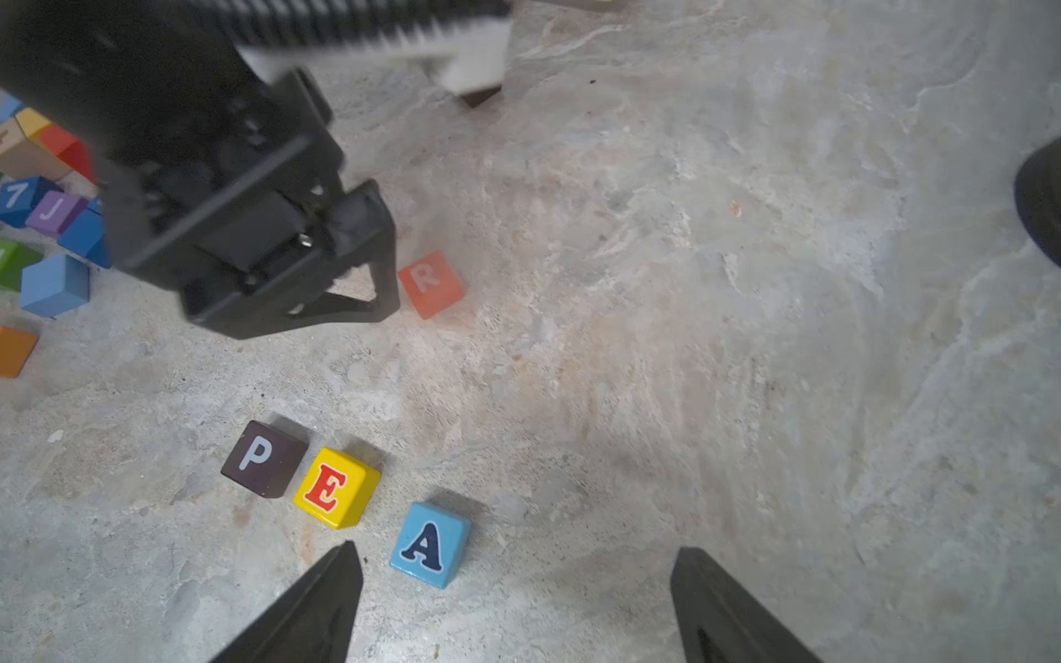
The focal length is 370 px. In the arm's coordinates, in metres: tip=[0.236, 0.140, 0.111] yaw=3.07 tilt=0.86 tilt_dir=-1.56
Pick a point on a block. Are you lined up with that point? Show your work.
Block: at (432, 540)
Where the gripper would land if it went straight down: (534, 540)
Error right in the picture ≈ -0.048 m
Error up in the picture ≈ 0.001 m
Picture right, in the arm's axes = (cos(yaw), sin(yaw)) = (cos(3.07), sin(3.07)) = (-0.997, 0.072)
Picture up, in the arm's axes = (-sin(yaw), cos(yaw)) = (-0.072, -0.997)
Move = error right × picture right + error up × picture up = -0.048 × (-0.997, 0.072) + 0.001 × (-0.072, -0.997) = (0.048, -0.004) m
Goal = tip + move = (0.236, 0.140) + (0.048, -0.004) = (0.284, 0.136) m
Distance to move = √(0.048² + (-0.004)²) = 0.048 m
Lined up (within 0.02 m)? 0.048 ≥ 0.02, so no
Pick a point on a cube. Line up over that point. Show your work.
Cube: at (267, 454)
Where the gripper would land if it went straight down: (534, 540)
Error right in the picture ≈ -0.144 m
Error up in the picture ≈ 0.039 m
Picture right, in the arm's axes = (cos(yaw), sin(yaw)) = (cos(3.07), sin(3.07)) = (-0.997, 0.072)
Picture up, in the arm's axes = (-sin(yaw), cos(yaw)) = (-0.072, -0.997)
Move = error right × picture right + error up × picture up = -0.144 × (-0.997, 0.072) + 0.039 × (-0.072, -0.997) = (0.141, -0.049) m
Goal = tip + move = (0.236, 0.140) + (0.141, -0.049) = (0.377, 0.091) m
Distance to move = √(0.141² + (-0.049)²) = 0.149 m
Lined up before moving (within 0.02 m)? 0.149 ≥ 0.02, so no
